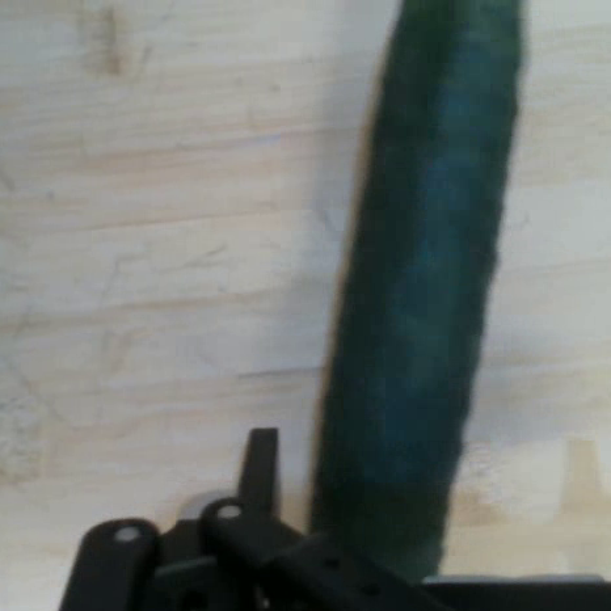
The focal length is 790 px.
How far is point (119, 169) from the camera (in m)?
0.232
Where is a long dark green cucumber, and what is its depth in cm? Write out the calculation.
Pixel: (422, 261)
Edges: (348, 269), (487, 293)
Apparent size = sqrt((487 - 348)**2 + (293 - 269)**2) = 141 px
Actual size ~ 3.9 cm
Depth = focal length * actual size / apparent size = 790 * 3.9 / 141 = 21.9 cm
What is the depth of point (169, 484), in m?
0.217
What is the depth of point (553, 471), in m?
0.213
